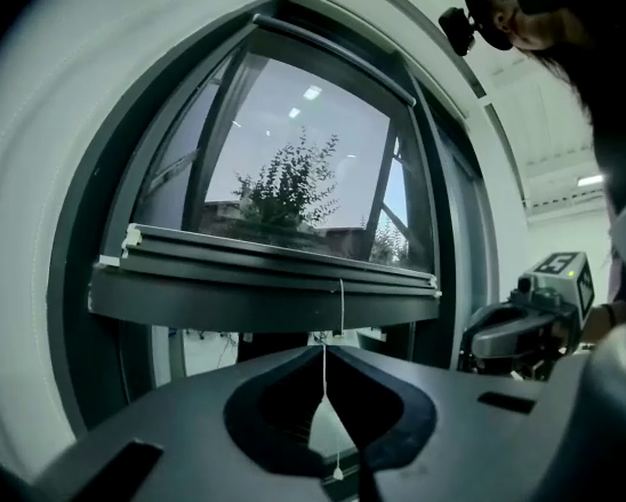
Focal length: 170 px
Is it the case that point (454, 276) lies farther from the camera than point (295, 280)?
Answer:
yes
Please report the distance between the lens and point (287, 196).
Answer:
about 31.5 centimeters
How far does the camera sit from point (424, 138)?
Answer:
about 50.6 centimeters
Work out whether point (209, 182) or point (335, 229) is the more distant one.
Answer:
point (335, 229)
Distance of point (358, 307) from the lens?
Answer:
about 29.4 centimeters
